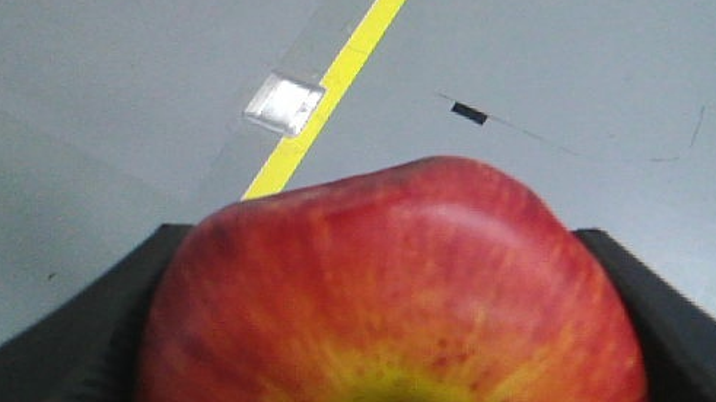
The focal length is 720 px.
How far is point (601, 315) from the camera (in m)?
0.092
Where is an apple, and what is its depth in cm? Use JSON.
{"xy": [406, 318], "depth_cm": 8.5}
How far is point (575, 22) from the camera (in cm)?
134.9
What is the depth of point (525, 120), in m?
1.252
